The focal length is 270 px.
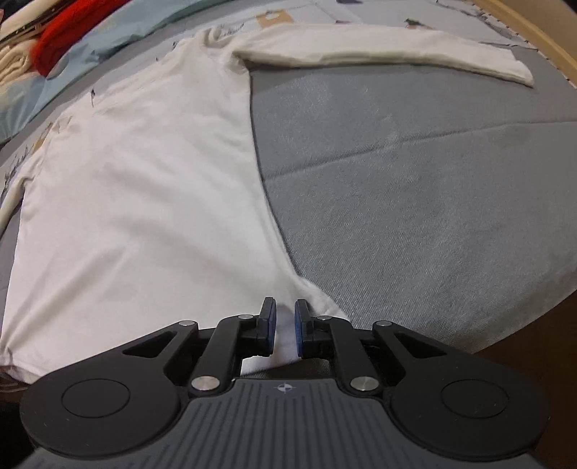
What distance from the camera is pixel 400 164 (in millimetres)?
211

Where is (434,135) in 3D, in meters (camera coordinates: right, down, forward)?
(0.143, -0.101, 0.218)

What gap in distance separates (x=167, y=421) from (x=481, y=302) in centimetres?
19.7

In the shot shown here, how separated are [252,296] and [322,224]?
0.072 m

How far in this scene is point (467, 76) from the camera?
0.250 metres

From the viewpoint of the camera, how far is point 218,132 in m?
0.268

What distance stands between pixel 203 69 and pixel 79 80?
63.0 centimetres

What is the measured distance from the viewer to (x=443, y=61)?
0.264m

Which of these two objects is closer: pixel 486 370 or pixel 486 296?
pixel 486 370

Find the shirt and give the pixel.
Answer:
(144, 188)

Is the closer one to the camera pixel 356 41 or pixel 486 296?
pixel 486 296

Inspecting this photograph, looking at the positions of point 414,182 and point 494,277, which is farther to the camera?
point 414,182

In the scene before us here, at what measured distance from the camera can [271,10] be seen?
42.4 centimetres

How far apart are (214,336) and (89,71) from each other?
37.97 inches

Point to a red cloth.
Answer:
(68, 32)

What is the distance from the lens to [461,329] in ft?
0.489

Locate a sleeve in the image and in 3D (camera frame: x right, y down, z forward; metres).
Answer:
(379,52), at (0.124, -0.248, 0.277)

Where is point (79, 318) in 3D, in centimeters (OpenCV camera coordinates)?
(-20.3, 7.7, 20.5)

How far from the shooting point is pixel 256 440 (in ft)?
0.132

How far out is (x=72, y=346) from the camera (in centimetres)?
19.3
